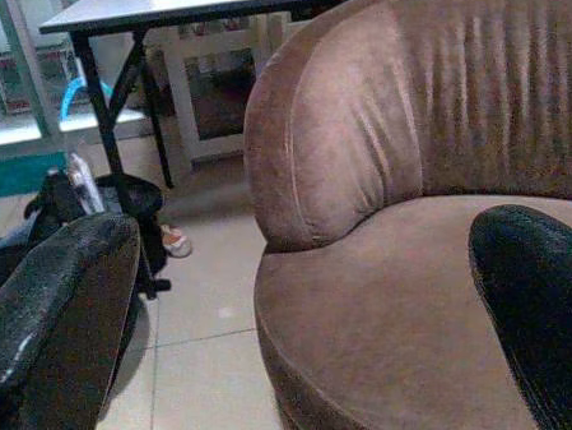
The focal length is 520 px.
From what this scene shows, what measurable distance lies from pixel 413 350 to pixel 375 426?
0.094 m

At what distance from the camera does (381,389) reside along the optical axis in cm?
59.5

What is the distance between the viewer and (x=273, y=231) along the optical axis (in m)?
0.801

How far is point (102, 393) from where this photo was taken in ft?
0.281

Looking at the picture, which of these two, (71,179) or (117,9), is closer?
(117,9)

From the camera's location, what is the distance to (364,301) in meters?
0.686

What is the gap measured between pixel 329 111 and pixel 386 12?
22.7cm

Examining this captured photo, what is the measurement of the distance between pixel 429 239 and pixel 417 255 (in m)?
0.051

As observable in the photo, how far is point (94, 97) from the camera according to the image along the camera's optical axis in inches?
40.53

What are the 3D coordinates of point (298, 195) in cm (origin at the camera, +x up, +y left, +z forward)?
(2.9, -1.8, 76.3)

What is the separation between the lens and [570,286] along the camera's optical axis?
7.3 centimetres

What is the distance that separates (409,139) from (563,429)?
32.56 inches

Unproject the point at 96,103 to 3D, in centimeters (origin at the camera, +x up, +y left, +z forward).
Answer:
(22.7, 38.8, 103.6)

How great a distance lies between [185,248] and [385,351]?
908 millimetres

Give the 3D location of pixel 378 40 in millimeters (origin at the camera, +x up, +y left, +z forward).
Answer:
(287, -153, 842)

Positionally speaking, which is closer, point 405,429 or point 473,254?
point 473,254

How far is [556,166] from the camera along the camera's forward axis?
85.4 cm

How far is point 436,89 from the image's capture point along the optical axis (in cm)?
85.7

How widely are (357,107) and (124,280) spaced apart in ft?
2.484

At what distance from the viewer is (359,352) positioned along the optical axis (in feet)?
2.069

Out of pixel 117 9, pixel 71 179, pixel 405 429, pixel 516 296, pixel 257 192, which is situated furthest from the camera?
pixel 71 179

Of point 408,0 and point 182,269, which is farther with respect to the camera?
point 182,269

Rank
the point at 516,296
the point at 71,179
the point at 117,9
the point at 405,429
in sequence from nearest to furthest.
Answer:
the point at 516,296
the point at 405,429
the point at 117,9
the point at 71,179
